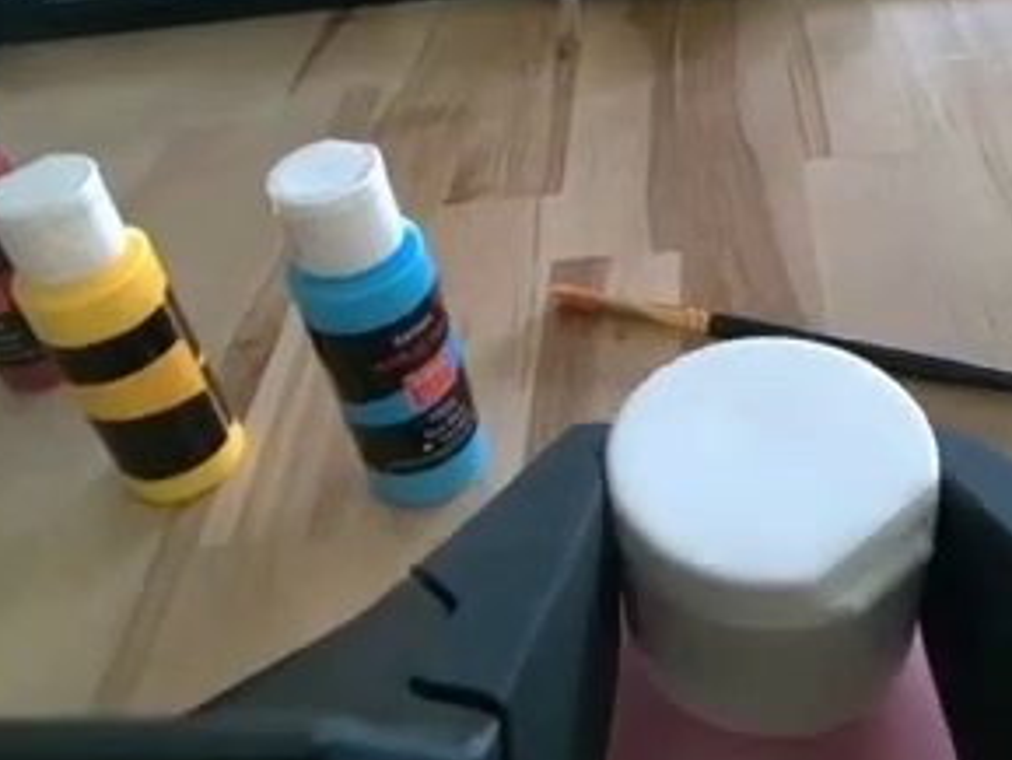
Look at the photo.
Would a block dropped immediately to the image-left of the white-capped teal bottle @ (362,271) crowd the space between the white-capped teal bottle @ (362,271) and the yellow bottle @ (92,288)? yes
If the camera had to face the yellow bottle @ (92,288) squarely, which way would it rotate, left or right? left
